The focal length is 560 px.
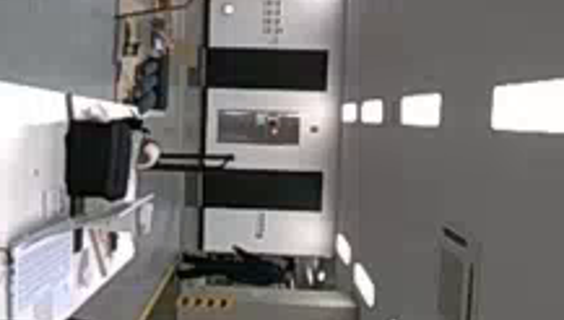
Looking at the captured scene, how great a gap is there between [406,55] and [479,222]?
2.573 m

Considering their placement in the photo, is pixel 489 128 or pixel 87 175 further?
pixel 489 128

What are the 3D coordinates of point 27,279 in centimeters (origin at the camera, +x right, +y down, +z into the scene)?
(-54.6, 25.7, 117.2)

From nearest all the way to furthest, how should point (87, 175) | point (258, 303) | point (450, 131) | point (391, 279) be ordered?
point (87, 175) < point (450, 131) < point (391, 279) < point (258, 303)

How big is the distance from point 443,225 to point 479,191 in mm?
812

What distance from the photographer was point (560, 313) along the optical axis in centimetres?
288.4

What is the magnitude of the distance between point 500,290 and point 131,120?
8.682 ft

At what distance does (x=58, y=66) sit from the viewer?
10.629ft

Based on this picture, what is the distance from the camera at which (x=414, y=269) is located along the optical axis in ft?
17.809

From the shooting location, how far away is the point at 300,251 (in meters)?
8.957

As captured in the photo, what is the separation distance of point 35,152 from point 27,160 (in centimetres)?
4.6

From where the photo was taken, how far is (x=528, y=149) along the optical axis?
3.269 metres

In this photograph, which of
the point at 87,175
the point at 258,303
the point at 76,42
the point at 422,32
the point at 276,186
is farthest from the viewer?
the point at 276,186

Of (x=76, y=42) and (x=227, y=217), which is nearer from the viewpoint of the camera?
(x=76, y=42)

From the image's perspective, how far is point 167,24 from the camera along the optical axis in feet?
17.972

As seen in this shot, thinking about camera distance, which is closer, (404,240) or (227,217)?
(404,240)

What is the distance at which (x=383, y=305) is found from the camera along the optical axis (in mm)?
6592

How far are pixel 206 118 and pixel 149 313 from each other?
335.4 centimetres

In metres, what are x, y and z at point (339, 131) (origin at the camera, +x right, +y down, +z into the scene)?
(0.864, -0.441, 8.727)

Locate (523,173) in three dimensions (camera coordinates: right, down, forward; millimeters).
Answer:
(1389, 75, 3329)

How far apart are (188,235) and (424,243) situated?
476.3 cm

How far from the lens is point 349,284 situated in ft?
28.338

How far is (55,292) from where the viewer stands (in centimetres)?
135.9
